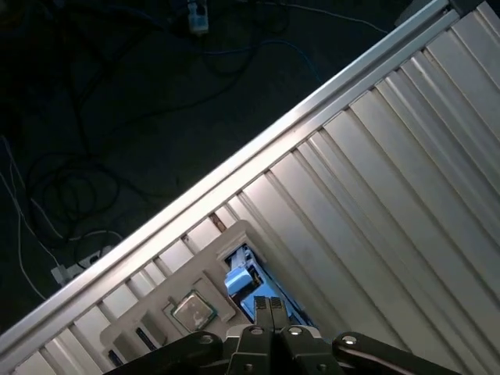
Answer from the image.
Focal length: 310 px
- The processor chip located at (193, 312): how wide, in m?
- 0.037 m
